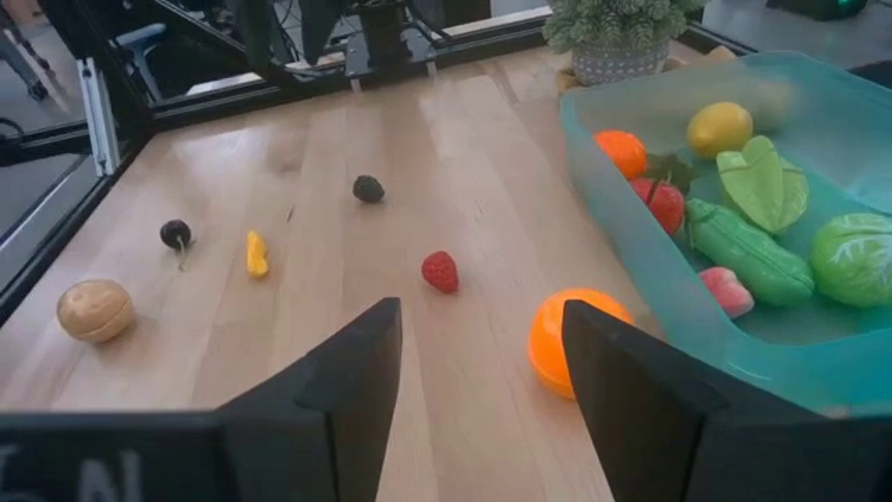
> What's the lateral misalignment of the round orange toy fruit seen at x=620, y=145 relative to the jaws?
right 12.2 centimetres
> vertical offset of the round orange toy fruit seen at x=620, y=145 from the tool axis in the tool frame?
up 0.8 centimetres
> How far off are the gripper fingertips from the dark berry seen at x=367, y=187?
about 30.2 centimetres
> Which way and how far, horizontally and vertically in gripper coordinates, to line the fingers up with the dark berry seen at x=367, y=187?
left 7.9 centimetres, then down 3.4 centimetres
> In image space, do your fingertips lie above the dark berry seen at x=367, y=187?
no
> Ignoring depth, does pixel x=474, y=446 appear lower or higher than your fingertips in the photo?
lower
